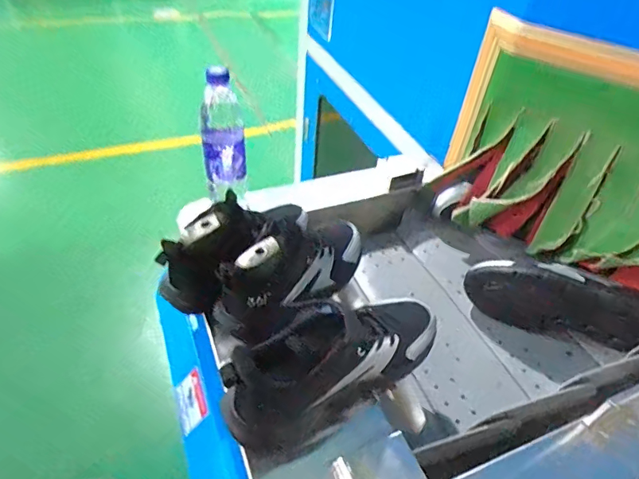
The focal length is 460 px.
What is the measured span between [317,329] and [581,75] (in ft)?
1.754

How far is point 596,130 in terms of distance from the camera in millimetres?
687

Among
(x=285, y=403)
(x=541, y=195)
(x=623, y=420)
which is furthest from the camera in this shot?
(x=541, y=195)

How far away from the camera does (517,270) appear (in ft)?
2.147

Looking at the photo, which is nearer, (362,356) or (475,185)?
(362,356)

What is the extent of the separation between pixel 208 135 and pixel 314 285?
0.276 meters

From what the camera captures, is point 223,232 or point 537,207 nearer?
point 223,232

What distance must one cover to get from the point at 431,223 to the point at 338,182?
7.62 inches

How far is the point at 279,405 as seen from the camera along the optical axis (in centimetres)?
48.2

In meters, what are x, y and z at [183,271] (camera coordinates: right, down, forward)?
(-0.183, 0.043, 0.618)

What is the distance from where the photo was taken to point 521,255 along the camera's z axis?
2.631ft

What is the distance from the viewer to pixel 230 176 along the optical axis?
729 millimetres

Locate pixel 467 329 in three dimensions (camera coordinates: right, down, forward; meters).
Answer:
(0.228, 0.138, 0.705)

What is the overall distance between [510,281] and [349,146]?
99.9cm

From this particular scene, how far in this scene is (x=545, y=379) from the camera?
643mm

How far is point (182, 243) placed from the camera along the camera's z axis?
586 mm

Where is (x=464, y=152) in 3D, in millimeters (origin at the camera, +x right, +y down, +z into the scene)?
(268, -161, 843)

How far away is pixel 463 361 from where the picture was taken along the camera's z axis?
67.0cm

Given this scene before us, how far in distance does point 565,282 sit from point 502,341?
0.413ft

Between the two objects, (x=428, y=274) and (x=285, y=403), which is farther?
(x=428, y=274)

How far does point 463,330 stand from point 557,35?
460mm

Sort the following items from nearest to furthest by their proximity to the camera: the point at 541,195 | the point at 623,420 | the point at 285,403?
the point at 285,403 → the point at 623,420 → the point at 541,195

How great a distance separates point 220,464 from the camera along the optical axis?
1.775 feet
